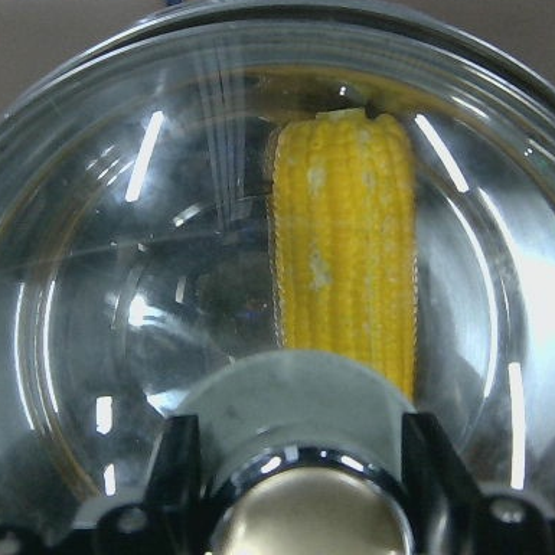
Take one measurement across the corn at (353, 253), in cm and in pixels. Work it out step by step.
True span ≈ 5.3 cm
Edge pixels: (272, 255), (416, 253)
Span in pixels = √((416 - 272)² + (255 - 253)²) = 144 px
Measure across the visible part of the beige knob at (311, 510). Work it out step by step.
True span ≈ 3.5 cm
Edge pixels: (229, 510), (401, 510)
Span in pixels = 401 - 229 = 172 px
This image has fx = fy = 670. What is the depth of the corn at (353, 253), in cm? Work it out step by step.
Distance from the camera = focal length × true span / span in pixels = 670 × 5.3 / 144 = 24.7 cm
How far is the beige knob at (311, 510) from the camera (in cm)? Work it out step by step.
Distance from the camera = focal length × true span / span in pixels = 670 × 3.5 / 172 = 13.6 cm
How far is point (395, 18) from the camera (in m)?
0.19
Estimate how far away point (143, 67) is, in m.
0.21
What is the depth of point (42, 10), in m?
0.32
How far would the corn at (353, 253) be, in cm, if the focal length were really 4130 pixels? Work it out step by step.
Distance from the camera = focal length × true span / span in pixels = 4130 × 5.3 / 144 = 152.0 cm
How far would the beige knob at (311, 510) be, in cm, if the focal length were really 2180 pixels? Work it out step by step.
Distance from the camera = focal length × true span / span in pixels = 2180 × 3.5 / 172 = 44.4 cm
